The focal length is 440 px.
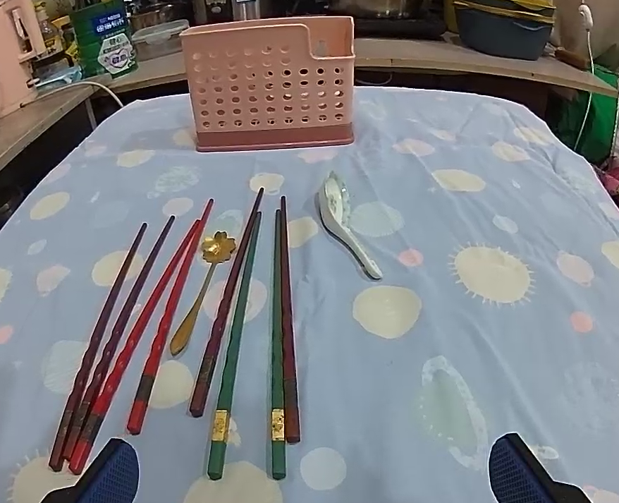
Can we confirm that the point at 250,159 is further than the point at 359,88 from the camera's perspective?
No

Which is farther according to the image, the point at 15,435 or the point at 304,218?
the point at 304,218

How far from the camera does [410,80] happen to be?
0.84 meters

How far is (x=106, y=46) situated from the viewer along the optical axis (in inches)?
31.13

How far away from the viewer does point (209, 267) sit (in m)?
0.34

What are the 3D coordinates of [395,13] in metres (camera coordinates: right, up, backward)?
(0.191, 0.557, -0.893)

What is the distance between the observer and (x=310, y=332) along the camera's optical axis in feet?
0.91

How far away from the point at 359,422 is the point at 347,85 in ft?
1.20

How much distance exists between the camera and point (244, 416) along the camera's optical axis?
230 millimetres

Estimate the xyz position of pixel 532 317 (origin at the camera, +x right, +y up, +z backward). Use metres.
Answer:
(0.157, -0.042, -0.277)

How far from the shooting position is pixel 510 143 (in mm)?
502

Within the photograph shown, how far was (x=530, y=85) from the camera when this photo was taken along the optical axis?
2.717ft

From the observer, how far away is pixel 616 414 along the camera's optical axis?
0.690 ft

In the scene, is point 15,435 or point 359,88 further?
point 359,88

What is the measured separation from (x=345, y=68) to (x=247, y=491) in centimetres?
41.3

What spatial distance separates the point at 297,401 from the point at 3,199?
2.383 ft

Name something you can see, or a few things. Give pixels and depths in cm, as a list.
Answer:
- gold flower spoon (199,291): 31.4 cm
- pink perforated utensil holder (270,82): 45.0 cm
- white ceramic spoon (333,214): 37.1 cm
- table (558,341): 25.9 cm

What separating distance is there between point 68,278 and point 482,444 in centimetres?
34.0
